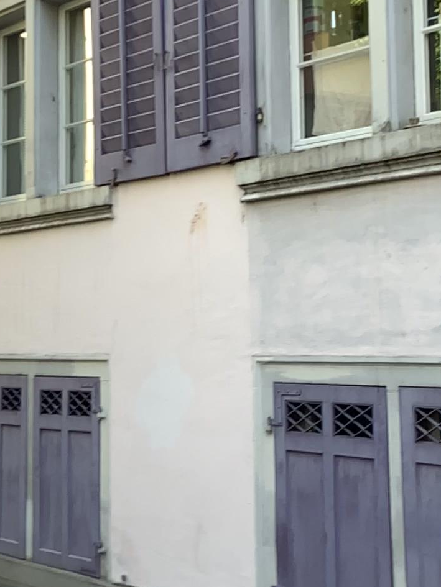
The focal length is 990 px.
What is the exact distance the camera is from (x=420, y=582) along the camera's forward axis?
4251 millimetres

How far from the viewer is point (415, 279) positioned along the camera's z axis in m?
4.25

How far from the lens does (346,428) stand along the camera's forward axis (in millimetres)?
4559

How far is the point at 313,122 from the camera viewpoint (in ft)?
15.5

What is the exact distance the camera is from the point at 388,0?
436 centimetres

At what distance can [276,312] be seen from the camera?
485cm

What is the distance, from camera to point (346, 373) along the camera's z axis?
14.9ft
